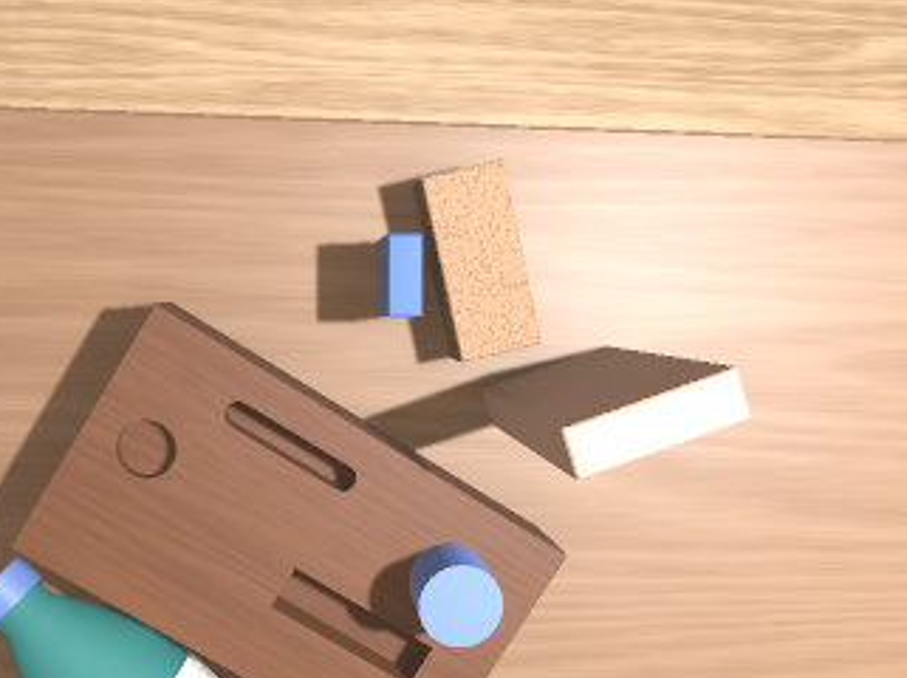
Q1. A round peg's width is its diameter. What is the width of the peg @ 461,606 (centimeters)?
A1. 3.2

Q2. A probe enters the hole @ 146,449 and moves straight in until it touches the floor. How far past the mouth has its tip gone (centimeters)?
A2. 0.8

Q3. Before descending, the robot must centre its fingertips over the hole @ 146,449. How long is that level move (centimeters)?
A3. 6.4

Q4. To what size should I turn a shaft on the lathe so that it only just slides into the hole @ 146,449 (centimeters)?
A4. 2.3

